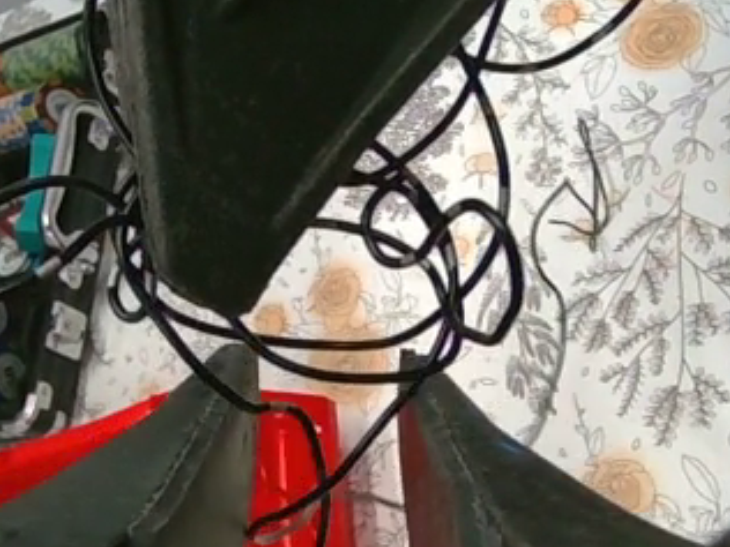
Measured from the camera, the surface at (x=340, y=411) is 43.1 cm away.
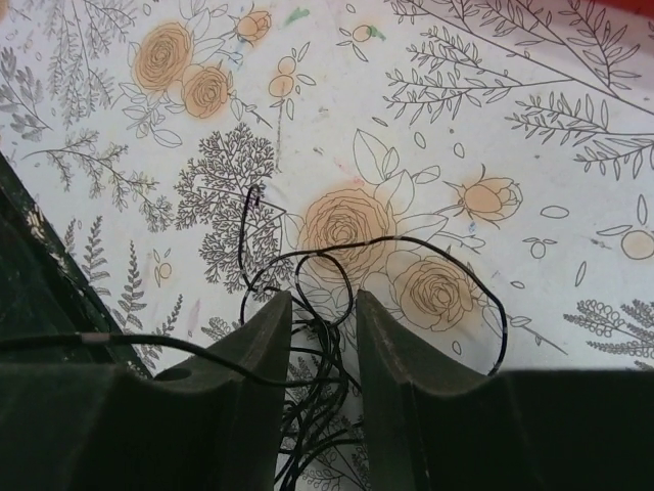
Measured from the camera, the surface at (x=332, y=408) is 15.1 cm away.
